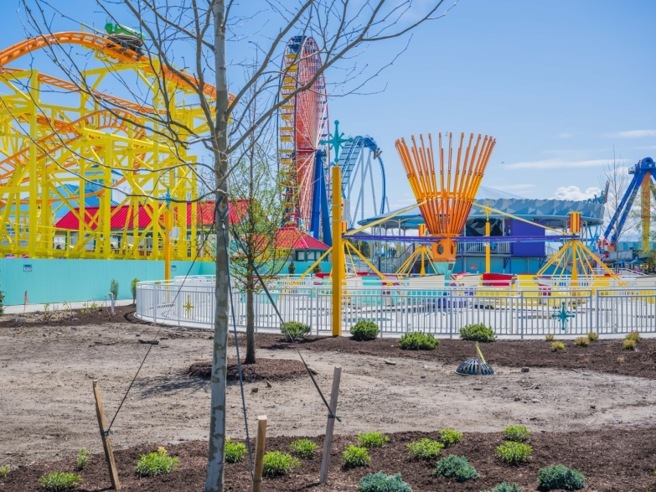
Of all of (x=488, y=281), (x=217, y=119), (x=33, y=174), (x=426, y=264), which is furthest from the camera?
(x=426, y=264)

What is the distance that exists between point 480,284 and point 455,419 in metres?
16.7

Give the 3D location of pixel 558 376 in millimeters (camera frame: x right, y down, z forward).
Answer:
(3482, 1979, 8930)

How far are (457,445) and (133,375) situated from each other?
5366 millimetres

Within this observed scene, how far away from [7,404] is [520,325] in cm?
1074

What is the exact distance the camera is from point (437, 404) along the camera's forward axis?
7.12 meters

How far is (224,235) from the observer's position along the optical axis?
3.79 m

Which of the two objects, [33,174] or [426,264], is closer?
[33,174]

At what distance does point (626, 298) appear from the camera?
43.4ft

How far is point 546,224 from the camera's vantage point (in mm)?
64201

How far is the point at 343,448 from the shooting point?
5.13 metres

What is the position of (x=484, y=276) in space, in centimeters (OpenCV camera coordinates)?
(687, 133, 2584)

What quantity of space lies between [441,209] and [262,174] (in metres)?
15.5

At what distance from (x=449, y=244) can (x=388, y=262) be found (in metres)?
38.6

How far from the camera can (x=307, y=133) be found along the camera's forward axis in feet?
146

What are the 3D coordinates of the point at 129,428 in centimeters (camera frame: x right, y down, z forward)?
(-205, 189, 592)

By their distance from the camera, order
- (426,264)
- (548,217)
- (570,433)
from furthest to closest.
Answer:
(548,217), (426,264), (570,433)

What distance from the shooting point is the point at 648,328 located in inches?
530

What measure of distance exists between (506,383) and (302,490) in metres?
5.07

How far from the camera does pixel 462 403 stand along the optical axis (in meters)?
7.16

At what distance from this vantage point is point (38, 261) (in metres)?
22.2

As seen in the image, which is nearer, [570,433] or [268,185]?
[570,433]

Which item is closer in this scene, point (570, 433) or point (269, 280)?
point (570, 433)
